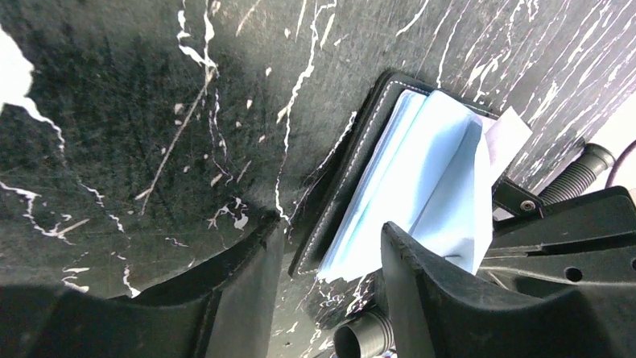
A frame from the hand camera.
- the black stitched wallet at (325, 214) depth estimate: 0.162 m
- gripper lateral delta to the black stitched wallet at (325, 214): Left by 0.002 m
